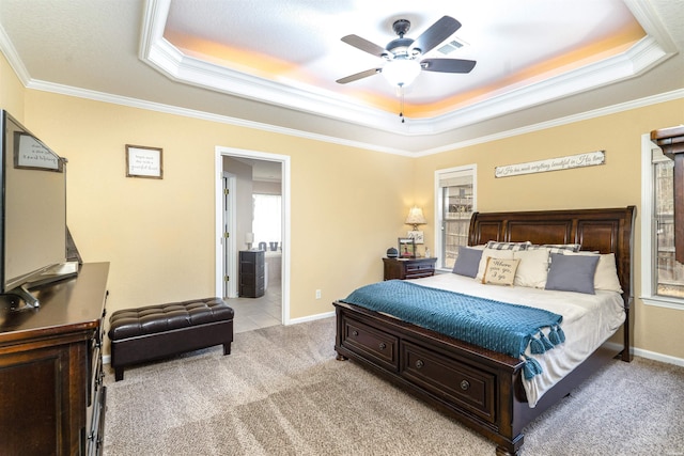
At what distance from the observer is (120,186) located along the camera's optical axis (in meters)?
3.19

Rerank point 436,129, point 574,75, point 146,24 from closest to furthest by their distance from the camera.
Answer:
point 146,24 → point 574,75 → point 436,129

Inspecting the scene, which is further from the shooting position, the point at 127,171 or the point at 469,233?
the point at 469,233

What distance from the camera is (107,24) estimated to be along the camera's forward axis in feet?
6.77

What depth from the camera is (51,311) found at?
1.14m

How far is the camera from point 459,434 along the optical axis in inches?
80.6

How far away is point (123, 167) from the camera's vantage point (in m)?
3.20

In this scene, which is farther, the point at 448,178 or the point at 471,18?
the point at 448,178

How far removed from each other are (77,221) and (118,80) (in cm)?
131

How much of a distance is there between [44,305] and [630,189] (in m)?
4.50

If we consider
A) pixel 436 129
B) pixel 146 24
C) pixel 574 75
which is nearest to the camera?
pixel 146 24

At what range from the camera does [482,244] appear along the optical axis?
430cm

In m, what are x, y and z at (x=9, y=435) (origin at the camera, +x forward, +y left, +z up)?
(0.95, 0.96, -0.60)

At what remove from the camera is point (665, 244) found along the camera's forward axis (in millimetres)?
3145

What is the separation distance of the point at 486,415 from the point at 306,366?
5.16ft

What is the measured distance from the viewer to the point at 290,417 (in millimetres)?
2223

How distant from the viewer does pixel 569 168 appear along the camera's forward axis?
3.70 meters

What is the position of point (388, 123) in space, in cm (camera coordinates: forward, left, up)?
(426, -60, 135)

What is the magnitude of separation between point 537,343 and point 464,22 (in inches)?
91.6

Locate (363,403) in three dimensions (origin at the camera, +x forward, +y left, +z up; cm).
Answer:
(239, -16, -127)

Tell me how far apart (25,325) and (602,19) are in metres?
3.72

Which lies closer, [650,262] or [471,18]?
[471,18]

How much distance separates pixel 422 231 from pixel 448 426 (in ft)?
11.7
